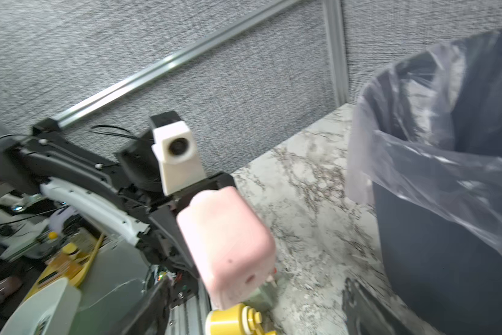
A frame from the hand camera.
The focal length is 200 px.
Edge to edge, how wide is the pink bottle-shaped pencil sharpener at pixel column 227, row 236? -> 0.051 m
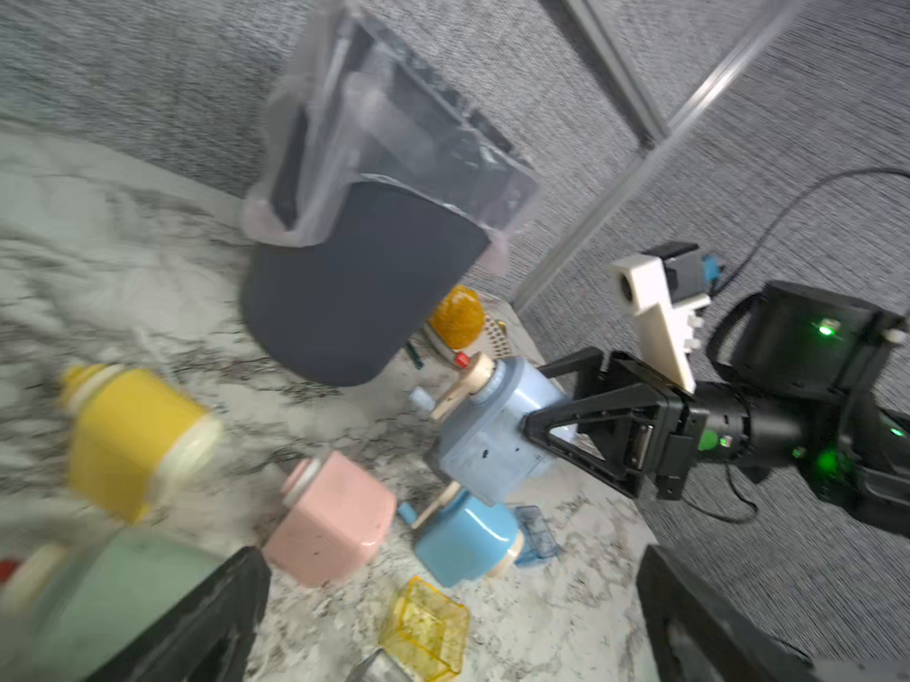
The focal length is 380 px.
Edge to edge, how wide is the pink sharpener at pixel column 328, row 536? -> 0.075 m
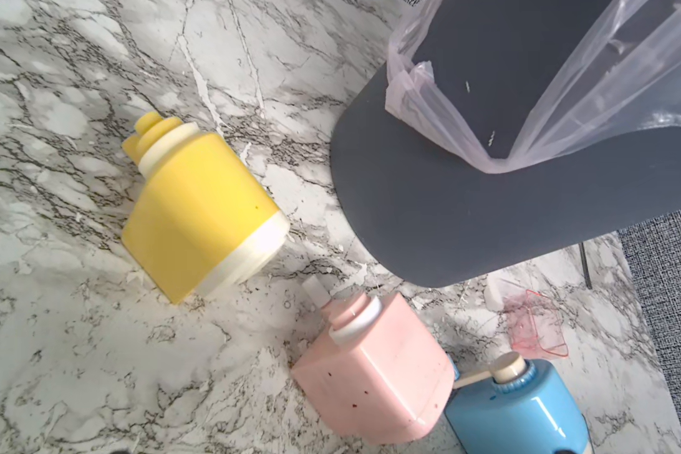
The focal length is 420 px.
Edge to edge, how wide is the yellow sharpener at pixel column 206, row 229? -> 0.086 m
